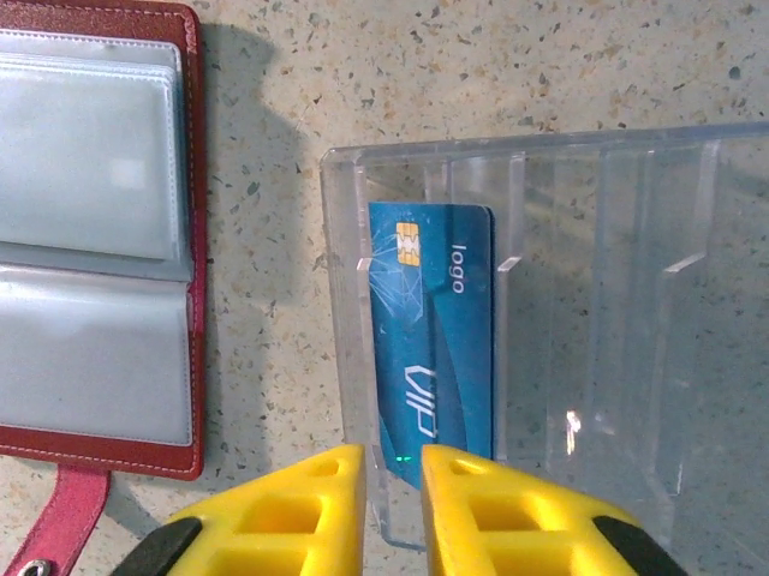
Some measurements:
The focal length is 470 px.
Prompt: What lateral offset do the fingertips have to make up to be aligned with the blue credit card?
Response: 11 millimeters to the right, approximately.

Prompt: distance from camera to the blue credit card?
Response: About 122 millimeters from the camera.

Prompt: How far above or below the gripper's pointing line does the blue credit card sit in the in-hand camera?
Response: Moving 8 millimeters up aligns it.

